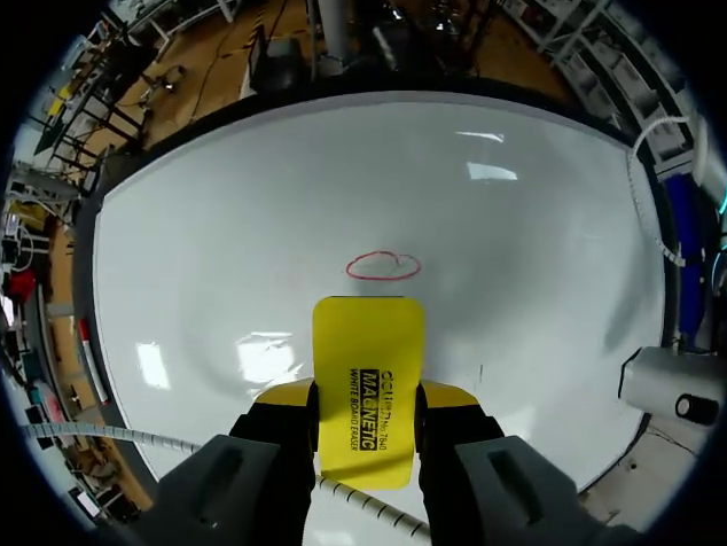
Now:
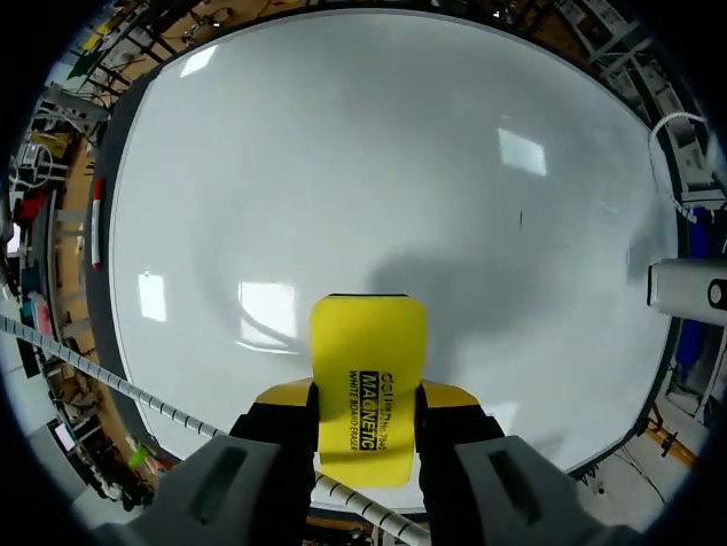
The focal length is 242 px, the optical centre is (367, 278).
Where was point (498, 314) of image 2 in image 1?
hidden
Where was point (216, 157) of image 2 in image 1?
[183, 347]
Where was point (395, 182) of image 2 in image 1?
hidden
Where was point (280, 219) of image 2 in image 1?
hidden
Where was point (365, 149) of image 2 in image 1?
hidden
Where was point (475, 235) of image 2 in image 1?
hidden
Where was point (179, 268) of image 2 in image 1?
[190, 434]
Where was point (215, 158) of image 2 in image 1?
[182, 348]
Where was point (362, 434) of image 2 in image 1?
moved
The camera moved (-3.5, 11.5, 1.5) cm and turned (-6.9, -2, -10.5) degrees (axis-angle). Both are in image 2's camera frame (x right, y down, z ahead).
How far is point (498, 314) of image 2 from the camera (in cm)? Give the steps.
In image 1: hidden, so can't triangulate
Depth ~ 16.2 cm
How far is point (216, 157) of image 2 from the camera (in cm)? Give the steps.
In image 1: (183, 347)
Lens distortion: too large to triangulate
Depth ~ 16.0 cm
